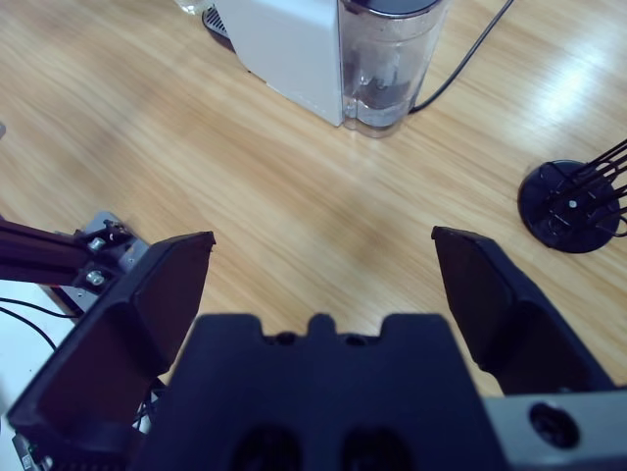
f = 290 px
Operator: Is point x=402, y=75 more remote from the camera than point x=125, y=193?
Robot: nope
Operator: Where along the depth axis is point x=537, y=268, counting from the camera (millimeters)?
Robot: 327 mm
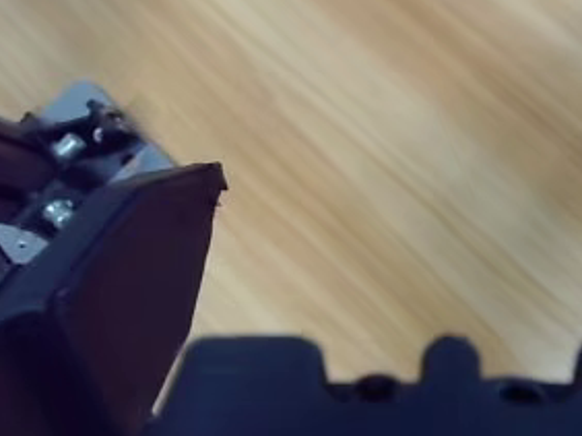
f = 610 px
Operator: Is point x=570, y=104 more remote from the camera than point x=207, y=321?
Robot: nope
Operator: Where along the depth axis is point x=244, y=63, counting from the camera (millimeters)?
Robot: 418 mm
